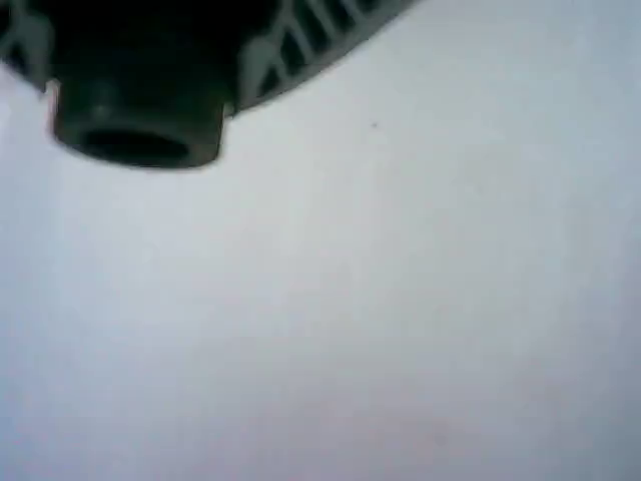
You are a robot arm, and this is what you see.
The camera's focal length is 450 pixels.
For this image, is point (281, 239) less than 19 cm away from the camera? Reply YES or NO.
NO
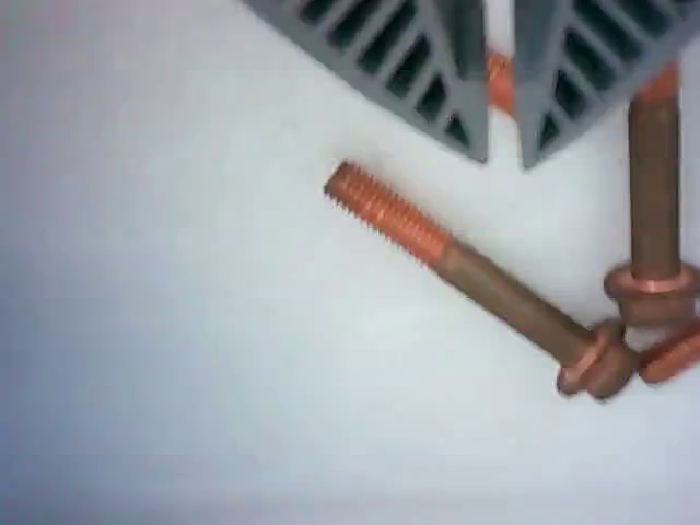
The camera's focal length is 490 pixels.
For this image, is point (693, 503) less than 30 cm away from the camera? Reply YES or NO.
YES
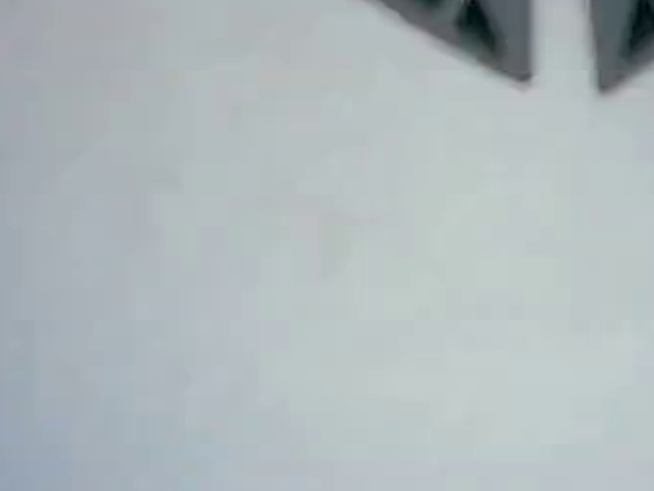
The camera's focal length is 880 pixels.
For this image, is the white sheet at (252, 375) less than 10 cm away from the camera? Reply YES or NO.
NO
